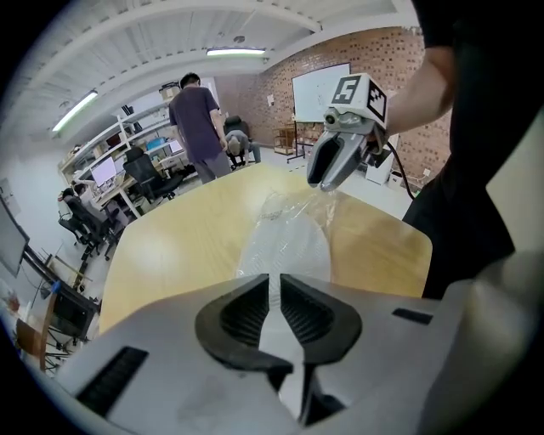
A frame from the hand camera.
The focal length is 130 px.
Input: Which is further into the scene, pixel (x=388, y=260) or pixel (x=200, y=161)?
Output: pixel (x=200, y=161)
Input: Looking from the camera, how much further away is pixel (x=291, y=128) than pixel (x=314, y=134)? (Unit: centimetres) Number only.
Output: 69.1
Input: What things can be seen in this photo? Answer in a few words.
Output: Grippers, table, plastic bag, people, office chairs, whiteboard, shelves, ceiling lights
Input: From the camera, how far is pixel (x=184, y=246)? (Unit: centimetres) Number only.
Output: 22.0
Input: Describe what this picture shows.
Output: A wide-angle view from a gripper shows a wooden table with a clear plastic bag on it, a second gripper held over the table by a person in black, and other people in an office-like room behind.
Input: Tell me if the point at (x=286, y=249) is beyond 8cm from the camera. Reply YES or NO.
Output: YES
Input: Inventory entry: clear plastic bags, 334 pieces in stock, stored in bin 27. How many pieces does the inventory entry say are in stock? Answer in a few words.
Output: 334 pieces
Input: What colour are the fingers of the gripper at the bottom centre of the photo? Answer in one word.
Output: Black
